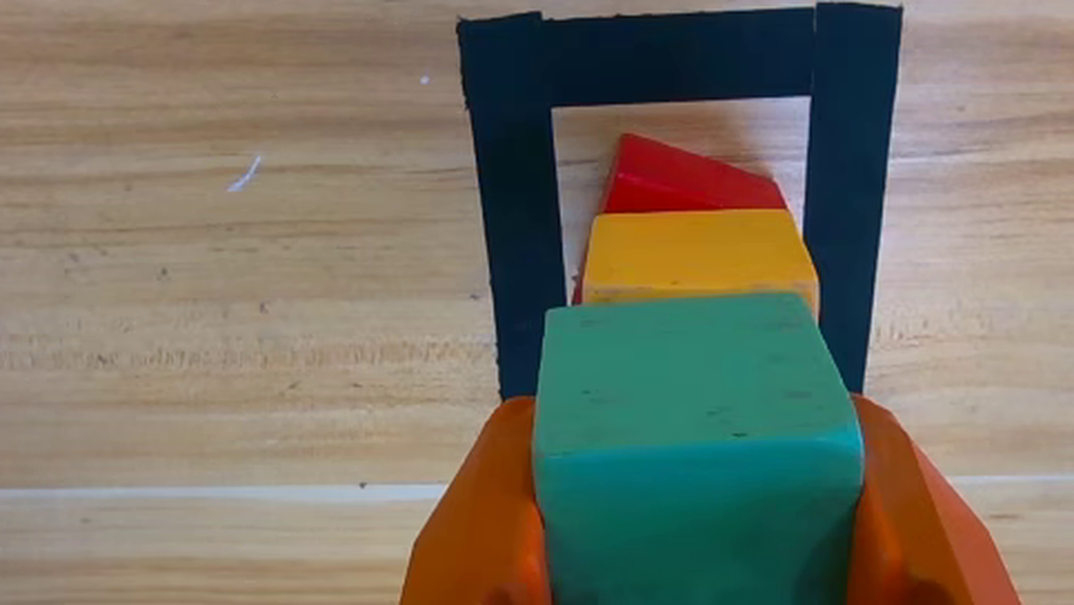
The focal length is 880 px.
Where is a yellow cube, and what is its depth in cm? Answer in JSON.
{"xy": [690, 252], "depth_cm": 15.6}
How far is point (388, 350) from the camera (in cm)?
24.4
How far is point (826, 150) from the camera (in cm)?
21.5
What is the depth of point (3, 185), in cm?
22.4
